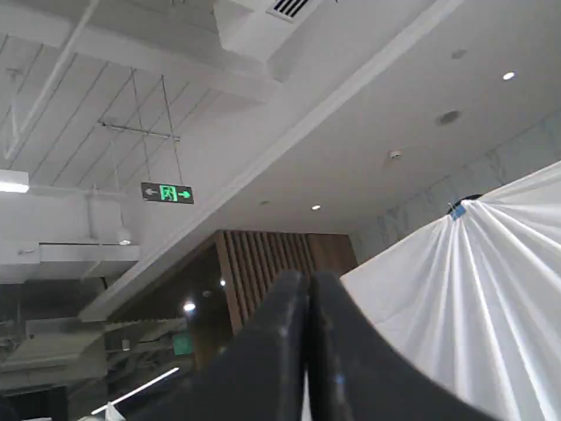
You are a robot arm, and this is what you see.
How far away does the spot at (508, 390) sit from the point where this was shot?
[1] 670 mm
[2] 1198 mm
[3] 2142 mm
[2]

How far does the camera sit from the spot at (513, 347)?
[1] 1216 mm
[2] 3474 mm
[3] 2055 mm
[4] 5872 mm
[1]

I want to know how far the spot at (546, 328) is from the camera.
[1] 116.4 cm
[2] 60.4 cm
[1]

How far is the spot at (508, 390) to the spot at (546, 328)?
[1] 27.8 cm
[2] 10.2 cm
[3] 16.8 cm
[3]

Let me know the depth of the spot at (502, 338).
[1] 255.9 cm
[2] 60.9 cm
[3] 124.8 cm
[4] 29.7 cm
[3]

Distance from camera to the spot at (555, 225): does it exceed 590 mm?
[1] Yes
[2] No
[1]

